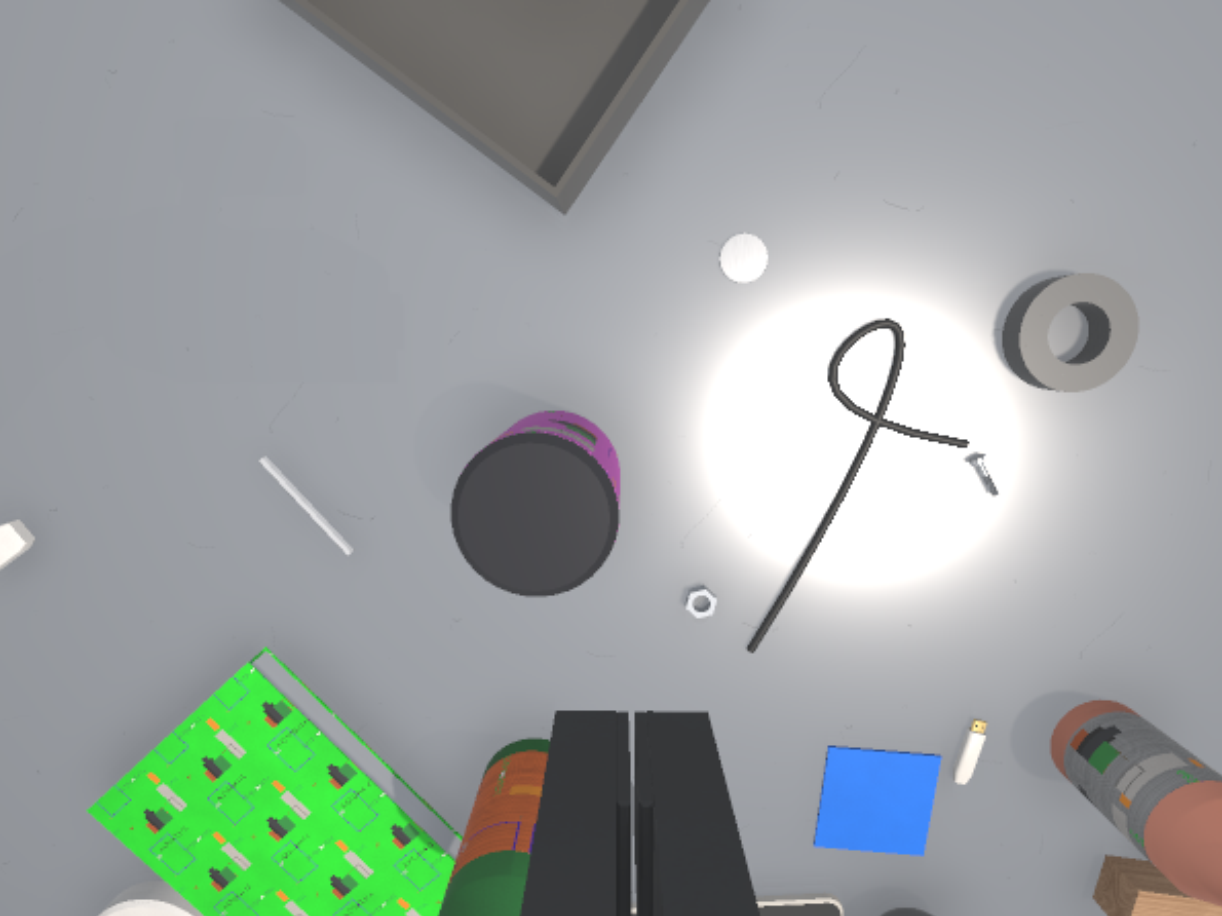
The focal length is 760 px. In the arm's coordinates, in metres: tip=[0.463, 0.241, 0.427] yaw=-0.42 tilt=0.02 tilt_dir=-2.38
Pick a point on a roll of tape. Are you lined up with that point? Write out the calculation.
Roll of tape: pixel (1101, 341)
Where the gripper would land: (626, 451)
Offset right in the picture ≈ 0.251 m
Offset up in the picture ≈ 0.062 m
Picture right, in the arm's axes = (cos(yaw), sin(yaw)) = (cos(-0.42), sin(-0.42)) = (0.913, -0.408)
Picture up, in the arm's axes = (-sin(yaw), cos(yaw)) = (0.408, 0.913)
Move = offset right * picture right + offset up * picture up = 0.251 * (0.913, -0.408) + 0.062 * (0.408, 0.913) = (0.254, -0.046) m
New position = tip + move = (0.463, 0.241) + (0.254, -0.046) = (0.717, 0.195) m
Distance to move = sqrt(0.254^2 + (-0.046)^2) = 0.258 m
Lined up (within 0.02 m)? 0.258 >= 0.02, so no
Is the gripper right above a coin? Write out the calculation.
Coin: pixel (744, 257)
Where the gripper would land: (626, 451)
Offset right in the picture ≈ 0.064 m
Offset up in the picture ≈ 0.105 m
Picture right, in the arm's axes = (cos(yaw), sin(yaw)) = (cos(-0.42), sin(-0.42)) = (0.913, -0.408)
Picture up, in the arm's axes = (-sin(yaw), cos(yaw)) = (0.408, 0.913)
Move = offset right * picture right + offset up * picture up = 0.064 * (0.913, -0.408) + 0.105 * (0.408, 0.913) = (0.101, 0.070) m
New position = tip + move = (0.463, 0.241) + (0.101, 0.070) = (0.564, 0.311) m
Distance to move = sqrt(0.101^2 + 0.070^2) = 0.123 m
Lined up (within 0.02 m)? 0.123 >= 0.02, so no
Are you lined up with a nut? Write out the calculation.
Nut: pixel (705, 608)
Where the gripper would land: (626, 451)
Offset right in the picture ≈ 0.048 m
Offset up in the picture ≈ -0.093 m
Picture right, in the arm's axes = (cos(yaw), sin(yaw)) = (cos(-0.42), sin(-0.42)) = (0.913, -0.408)
Picture up, in the arm's axes = (-sin(yaw), cos(yaw)) = (0.408, 0.913)
Move = offset right * picture right + offset up * picture up = 0.048 * (0.913, -0.408) + (-0.093) * (0.408, 0.913) = (0.006, -0.104) m
New position = tip + move = (0.463, 0.241) + (0.006, -0.104) = (0.469, 0.137) m
Distance to move = sqrt(0.006^2 + (-0.104)^2) = 0.104 m
Lined up (within 0.02 m)? 0.104 >= 0.02, so no
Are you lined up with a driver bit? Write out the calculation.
Driver bit: pixel (307, 506)
Where the gripper would land: (626, 451)
Offset right in the picture ≈ -0.184 m
Offset up in the picture ≈ -0.033 m
Picture right, in the arm's axes = (cos(yaw), sin(yaw)) = (cos(-0.42), sin(-0.42)) = (0.913, -0.408)
Picture up, in the arm's axes = (-sin(yaw), cos(yaw)) = (0.408, 0.913)
Move = offset right * picture right + offset up * picture up = -0.184 * (0.913, -0.408) + (-0.033) * (0.408, 0.913) = (-0.181, 0.045) m
New position = tip + move = (0.463, 0.241) + (-0.181, 0.045) = (0.282, 0.286) m
Distance to move = sqrt((-0.181)^2 + 0.045^2) = 0.187 m
Lined up (within 0.02 m)? 0.187 >= 0.02, so no
